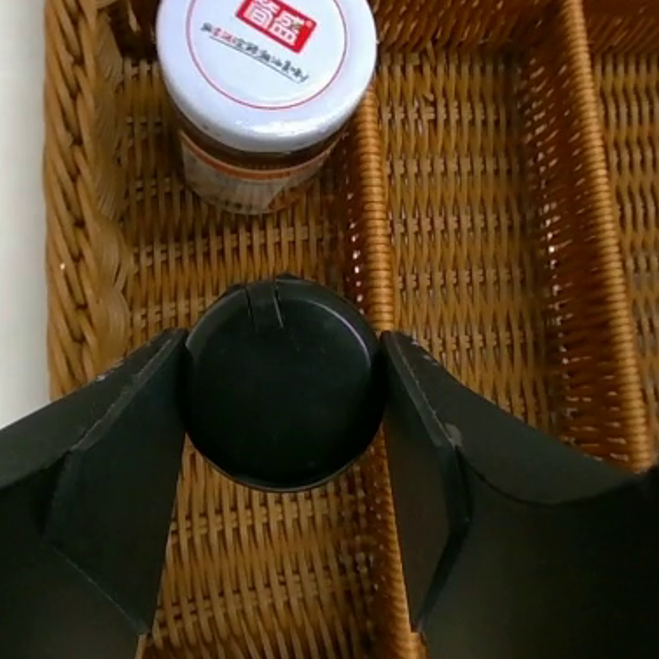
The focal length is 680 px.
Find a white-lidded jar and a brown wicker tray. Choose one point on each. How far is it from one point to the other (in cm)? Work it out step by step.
White-lidded jar: at (266, 30), depth ≈ 18.9 cm
Brown wicker tray: at (591, 184), depth ≈ 24.4 cm
Gap in the image plane ≈ 11.9 cm
Depth gap = 24.4 - 18.9 = 5.5 cm
Total distance = sqrt(gap in the image plane^2 + depth gap^2) = sqrt(11.9^2 + 5.5^2) = 13.1 cm
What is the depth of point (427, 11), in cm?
26.4
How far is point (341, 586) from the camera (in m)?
0.260
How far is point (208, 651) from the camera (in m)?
0.249
